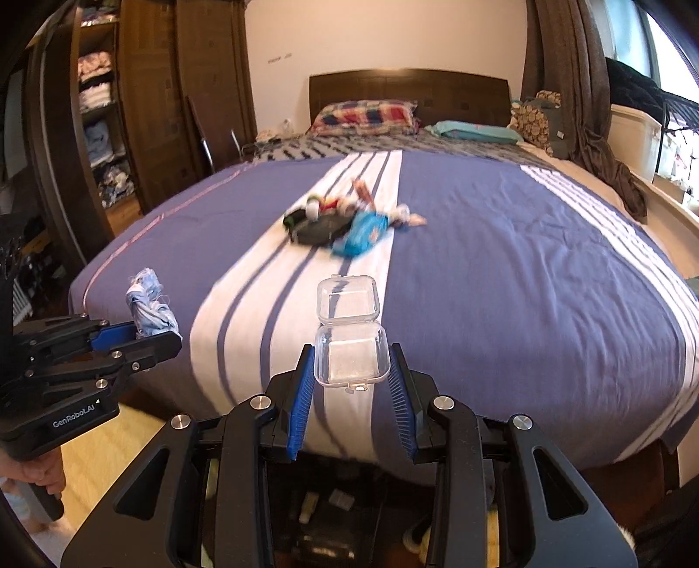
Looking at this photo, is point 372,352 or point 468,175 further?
point 468,175

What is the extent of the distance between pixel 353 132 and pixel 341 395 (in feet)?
5.166

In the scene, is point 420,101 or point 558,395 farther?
point 420,101

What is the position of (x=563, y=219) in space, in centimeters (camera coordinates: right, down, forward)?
(43.9, -13.9, 40.6)

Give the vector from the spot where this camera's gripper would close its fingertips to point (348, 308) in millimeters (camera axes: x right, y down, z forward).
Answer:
(-1, -26, 8)

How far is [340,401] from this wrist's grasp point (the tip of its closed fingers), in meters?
0.103

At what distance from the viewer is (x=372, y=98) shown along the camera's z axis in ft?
5.179

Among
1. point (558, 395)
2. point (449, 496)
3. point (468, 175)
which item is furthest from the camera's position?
point (468, 175)

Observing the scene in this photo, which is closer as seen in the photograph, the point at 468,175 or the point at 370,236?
the point at 370,236

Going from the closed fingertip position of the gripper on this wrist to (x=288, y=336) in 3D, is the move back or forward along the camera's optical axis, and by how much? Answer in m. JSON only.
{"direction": "forward", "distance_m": 0.105}

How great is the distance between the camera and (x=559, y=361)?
0.177m

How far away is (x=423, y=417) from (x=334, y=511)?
1.887 feet

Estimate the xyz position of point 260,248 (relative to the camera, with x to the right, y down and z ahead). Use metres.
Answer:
(-0.126, -0.056, 0.369)

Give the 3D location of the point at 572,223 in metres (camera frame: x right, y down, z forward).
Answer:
(0.454, -0.131, 0.394)

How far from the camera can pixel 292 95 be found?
172.3 centimetres

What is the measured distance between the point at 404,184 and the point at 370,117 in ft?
3.768

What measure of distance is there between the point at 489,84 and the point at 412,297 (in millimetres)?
2016

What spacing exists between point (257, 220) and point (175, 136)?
4.718ft

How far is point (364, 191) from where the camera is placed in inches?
16.38

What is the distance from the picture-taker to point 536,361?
0.598 ft

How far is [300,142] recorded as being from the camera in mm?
1403

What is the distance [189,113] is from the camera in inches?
48.23

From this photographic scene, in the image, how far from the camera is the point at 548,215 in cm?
41.8

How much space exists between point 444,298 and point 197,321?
0.851 ft

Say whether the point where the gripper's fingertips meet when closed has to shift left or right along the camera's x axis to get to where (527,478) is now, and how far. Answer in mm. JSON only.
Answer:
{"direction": "right", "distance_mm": 40}

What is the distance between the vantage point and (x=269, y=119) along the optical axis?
6.203ft

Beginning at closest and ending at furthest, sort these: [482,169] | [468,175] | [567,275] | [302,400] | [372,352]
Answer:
1. [302,400]
2. [372,352]
3. [567,275]
4. [468,175]
5. [482,169]
